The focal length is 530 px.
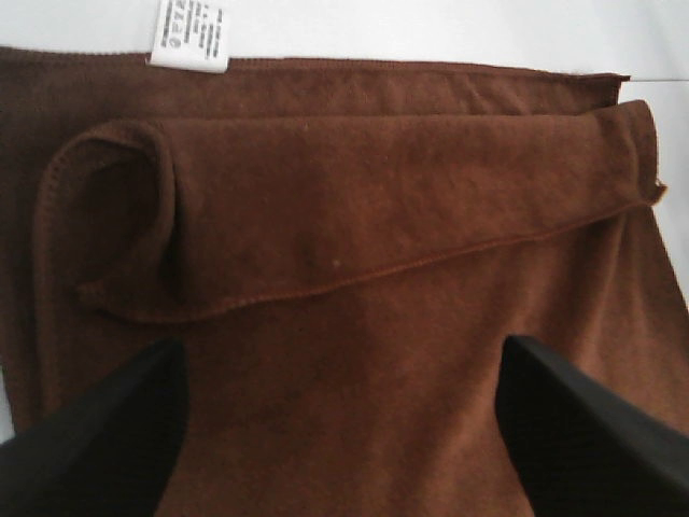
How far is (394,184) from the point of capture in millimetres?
229

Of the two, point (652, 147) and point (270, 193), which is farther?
point (652, 147)

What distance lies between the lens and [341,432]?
0.200 meters

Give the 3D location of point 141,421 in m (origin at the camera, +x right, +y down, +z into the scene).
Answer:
(-0.036, 0.033, 0.095)

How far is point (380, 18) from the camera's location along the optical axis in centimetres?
25.0

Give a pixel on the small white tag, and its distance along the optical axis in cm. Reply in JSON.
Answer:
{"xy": [188, 32], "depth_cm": 19.0}

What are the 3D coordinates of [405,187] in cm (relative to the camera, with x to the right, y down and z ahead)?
(2.7, -2.1, 23.2)

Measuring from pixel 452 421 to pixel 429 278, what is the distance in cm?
6.1

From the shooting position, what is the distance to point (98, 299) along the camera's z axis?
0.163m

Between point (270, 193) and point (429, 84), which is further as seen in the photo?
point (429, 84)

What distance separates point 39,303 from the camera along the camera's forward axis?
15.5cm

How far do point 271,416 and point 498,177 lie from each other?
0.156m

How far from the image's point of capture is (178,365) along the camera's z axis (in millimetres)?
113

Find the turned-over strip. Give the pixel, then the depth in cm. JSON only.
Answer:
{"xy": [366, 215], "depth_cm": 22.1}

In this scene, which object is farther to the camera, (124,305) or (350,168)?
(350,168)

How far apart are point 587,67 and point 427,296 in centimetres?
19.0

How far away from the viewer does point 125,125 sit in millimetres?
171

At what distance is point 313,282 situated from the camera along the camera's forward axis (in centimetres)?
20.5

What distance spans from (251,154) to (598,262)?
20.7 cm
